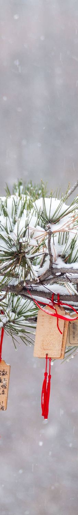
**From where this photo was taken, how far away is the hanging wooden tag near (50,335)?
A: 44.0 in
B: 26.3 in**
A

**From where this photo was taken, how far away is the red tassel near (46,392)?
A: 71.2 in
B: 46.3 in**
B

**From where this photo was taken, how far away is pixel (48,204)?
A: 38.1 in
B: 22.7 in**
A

**From where this photo was taken, how far away is pixel (18,231)?
A: 331.0 in
B: 78.9 in
C: 161.6 in
D: 38.5 in**
D

**From where this photo was taken, how far away is pixel (61,294)?
A: 43.2 in
B: 20.3 in**
A

**From where this photo was taken, how far away is pixel (52,334)?
A: 23.7 in
B: 12.8 in
C: 43.9 in
D: 6.9 in**
C

**How far is the red tassel near (46,392) to the hanging wooden tag near (50,335)?
A: 2.0 in
B: 3.2 in
C: 7.9 in
D: 5.0 in**
D

